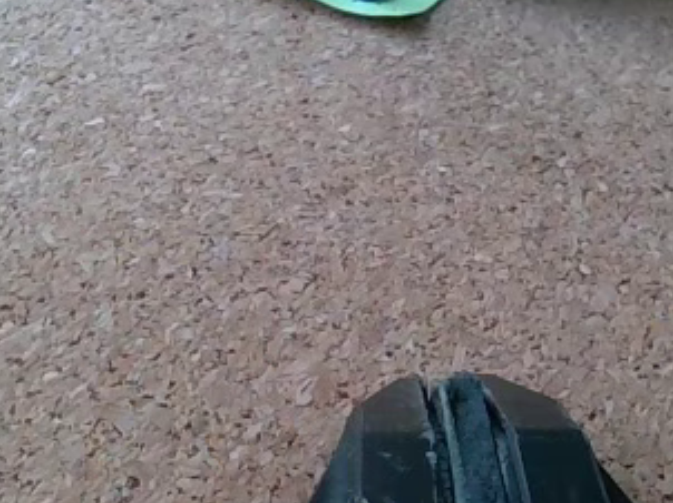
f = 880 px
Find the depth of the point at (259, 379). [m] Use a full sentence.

The photo places the point at (259, 379) at a depth of 0.115 m.

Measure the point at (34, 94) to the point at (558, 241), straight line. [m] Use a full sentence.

The distance separating the point at (34, 94) and the point at (558, 241) is roughly 0.096 m.

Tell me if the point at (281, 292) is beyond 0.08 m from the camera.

yes

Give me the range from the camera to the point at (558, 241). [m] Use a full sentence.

The distance between the lens and the point at (558, 241) is 0.134 m.

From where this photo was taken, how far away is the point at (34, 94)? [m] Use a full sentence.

Along the camera's viewing axis, the point at (34, 94) is 0.163 m out.

